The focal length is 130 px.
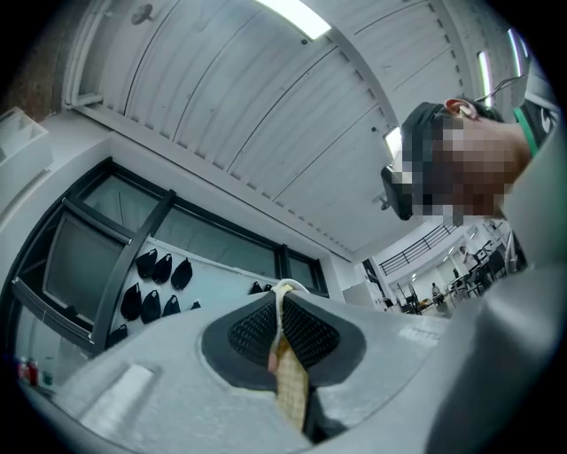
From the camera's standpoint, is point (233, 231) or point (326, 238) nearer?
point (233, 231)

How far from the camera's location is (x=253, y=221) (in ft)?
5.55

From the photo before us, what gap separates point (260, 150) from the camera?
1.35m

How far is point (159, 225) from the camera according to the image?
109.9cm

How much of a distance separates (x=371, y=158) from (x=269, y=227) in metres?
1.68

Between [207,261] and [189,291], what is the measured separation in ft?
1.13

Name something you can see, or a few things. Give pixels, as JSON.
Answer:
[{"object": "cloth", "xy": [291, 385]}]

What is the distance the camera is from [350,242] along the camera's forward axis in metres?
2.88

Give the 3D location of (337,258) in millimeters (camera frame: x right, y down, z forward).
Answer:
(1208, 703, 2631)

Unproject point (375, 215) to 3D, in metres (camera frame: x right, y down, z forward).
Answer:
(1.872, -0.177, 2.289)

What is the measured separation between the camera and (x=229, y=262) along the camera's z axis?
1.48 meters

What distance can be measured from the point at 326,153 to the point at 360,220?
1.55 m

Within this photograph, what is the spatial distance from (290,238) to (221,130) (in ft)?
5.42

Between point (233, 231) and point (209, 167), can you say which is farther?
point (233, 231)

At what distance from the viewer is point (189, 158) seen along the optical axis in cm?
120.6

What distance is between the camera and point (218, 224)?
1590mm

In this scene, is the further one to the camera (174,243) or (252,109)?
(174,243)

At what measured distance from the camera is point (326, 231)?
247.9cm
